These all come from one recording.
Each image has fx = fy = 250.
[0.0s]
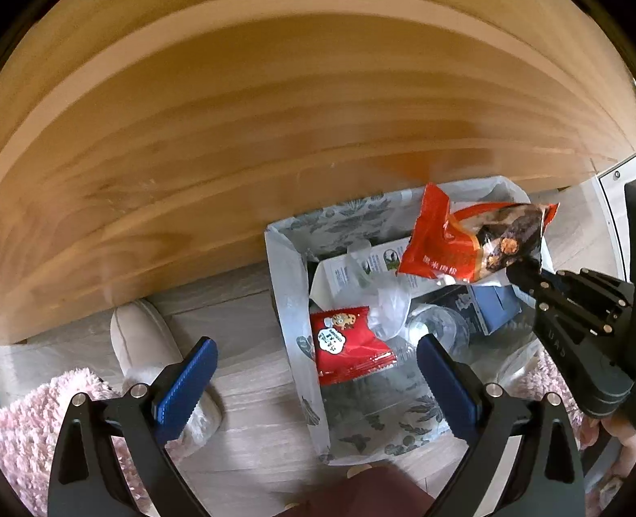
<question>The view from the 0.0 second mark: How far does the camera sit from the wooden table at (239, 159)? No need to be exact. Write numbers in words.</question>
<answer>nine centimetres</answer>
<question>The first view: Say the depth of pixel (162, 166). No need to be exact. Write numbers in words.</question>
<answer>eight centimetres</answer>
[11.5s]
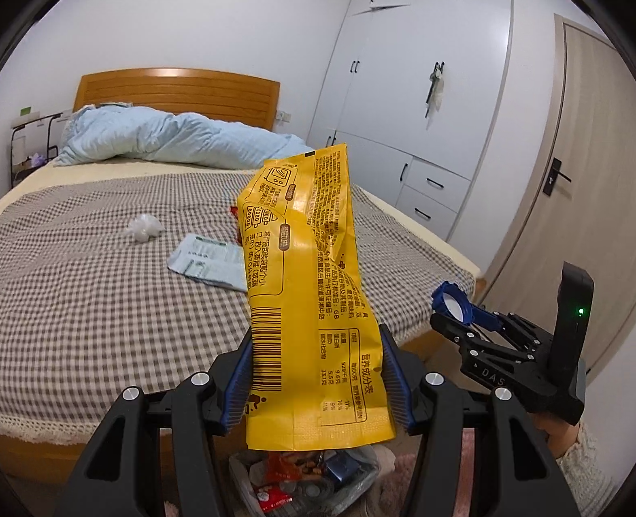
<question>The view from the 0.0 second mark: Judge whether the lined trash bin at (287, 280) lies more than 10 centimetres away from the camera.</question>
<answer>yes</answer>
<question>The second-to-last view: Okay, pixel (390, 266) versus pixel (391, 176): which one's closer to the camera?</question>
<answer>pixel (391, 176)</answer>
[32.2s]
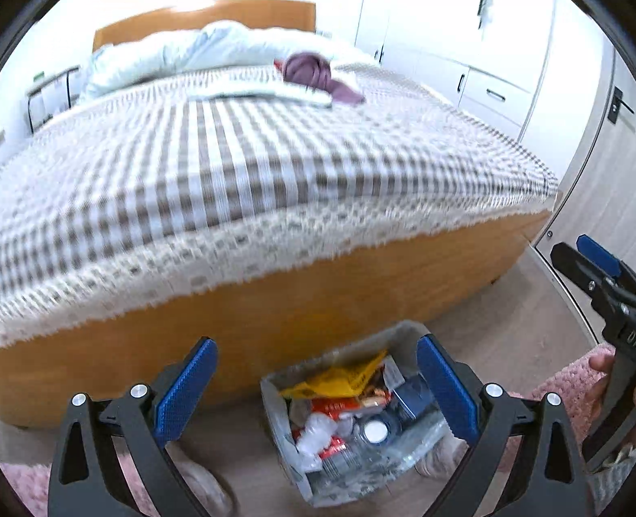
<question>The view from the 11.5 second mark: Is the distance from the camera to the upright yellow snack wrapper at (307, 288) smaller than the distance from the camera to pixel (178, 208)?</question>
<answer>yes</answer>
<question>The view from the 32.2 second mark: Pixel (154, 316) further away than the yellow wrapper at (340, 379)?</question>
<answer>no</answer>
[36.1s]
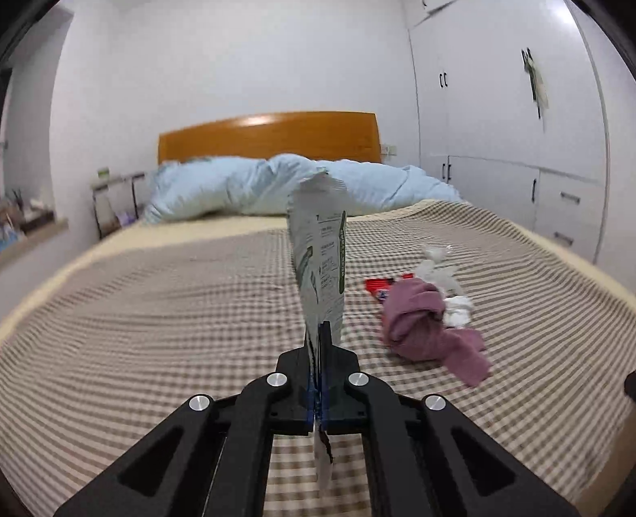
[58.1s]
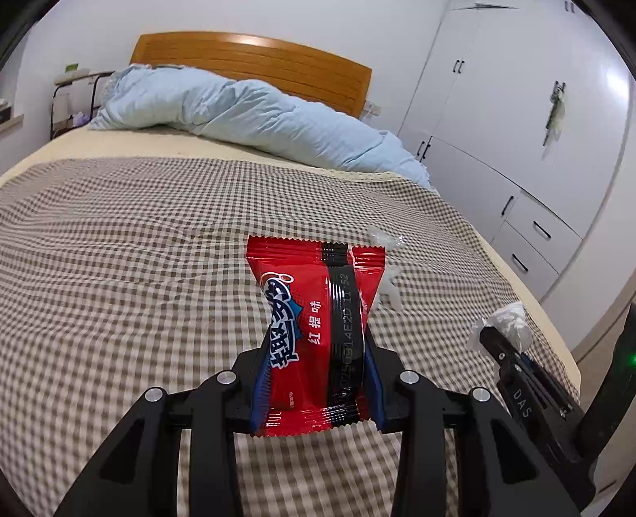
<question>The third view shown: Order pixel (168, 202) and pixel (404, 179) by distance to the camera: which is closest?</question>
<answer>pixel (168, 202)</answer>
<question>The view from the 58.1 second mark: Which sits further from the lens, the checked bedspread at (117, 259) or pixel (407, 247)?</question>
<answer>pixel (407, 247)</answer>
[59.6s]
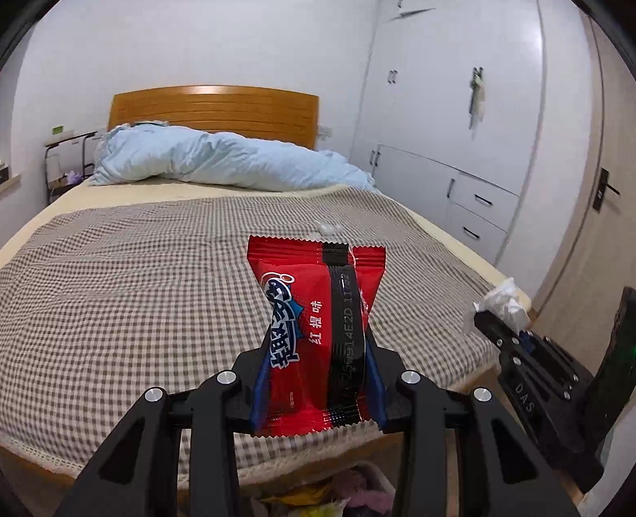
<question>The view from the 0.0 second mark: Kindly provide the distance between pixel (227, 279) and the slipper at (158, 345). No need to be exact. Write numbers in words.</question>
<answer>fourteen centimetres</answer>
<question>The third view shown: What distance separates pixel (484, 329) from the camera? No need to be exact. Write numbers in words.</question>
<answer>sixty-one centimetres</answer>
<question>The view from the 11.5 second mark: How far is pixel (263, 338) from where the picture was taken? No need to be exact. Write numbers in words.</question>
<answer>ten centimetres</answer>
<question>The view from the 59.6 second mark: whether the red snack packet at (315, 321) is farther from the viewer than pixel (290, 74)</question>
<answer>no</answer>
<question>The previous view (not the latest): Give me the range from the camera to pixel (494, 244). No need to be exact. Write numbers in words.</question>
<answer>one hundred nine centimetres</answer>
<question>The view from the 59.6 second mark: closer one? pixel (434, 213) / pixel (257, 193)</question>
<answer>pixel (257, 193)</answer>
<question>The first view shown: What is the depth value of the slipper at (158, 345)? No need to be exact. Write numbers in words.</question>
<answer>twenty-seven centimetres</answer>
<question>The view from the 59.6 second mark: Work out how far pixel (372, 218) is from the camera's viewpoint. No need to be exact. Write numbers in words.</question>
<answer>eighty-eight centimetres</answer>
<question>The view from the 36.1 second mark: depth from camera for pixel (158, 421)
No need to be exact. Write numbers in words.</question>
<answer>fifteen centimetres</answer>
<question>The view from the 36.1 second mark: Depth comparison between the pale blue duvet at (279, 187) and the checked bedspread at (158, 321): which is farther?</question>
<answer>the pale blue duvet</answer>
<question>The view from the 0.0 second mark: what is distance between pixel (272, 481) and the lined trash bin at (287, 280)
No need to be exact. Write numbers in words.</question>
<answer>thirty-eight centimetres</answer>
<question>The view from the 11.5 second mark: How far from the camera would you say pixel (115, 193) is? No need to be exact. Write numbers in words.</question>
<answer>fifty-three centimetres</answer>
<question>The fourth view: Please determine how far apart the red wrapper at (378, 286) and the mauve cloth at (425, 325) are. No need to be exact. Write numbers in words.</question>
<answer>ten centimetres</answer>
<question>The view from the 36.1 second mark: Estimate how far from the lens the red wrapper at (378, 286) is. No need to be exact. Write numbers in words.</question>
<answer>thirty-one centimetres</answer>
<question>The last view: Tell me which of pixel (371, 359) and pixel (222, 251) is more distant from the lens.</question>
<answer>pixel (222, 251)</answer>
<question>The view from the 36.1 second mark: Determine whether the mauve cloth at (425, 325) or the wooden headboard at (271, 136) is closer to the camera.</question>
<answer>the mauve cloth</answer>
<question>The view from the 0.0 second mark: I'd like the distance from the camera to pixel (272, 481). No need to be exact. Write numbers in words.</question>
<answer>twenty-nine centimetres</answer>
